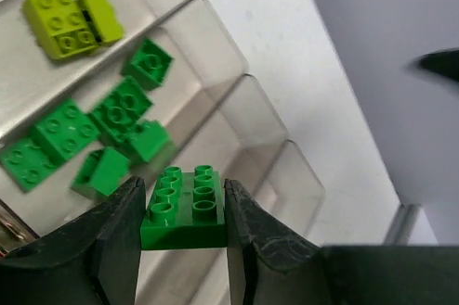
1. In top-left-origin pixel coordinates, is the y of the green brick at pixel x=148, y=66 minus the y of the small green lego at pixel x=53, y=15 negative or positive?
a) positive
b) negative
a
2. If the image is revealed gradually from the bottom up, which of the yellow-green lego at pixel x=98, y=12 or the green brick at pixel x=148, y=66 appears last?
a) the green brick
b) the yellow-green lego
b
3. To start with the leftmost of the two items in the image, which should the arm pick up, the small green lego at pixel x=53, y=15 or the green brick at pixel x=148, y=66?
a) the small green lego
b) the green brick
a
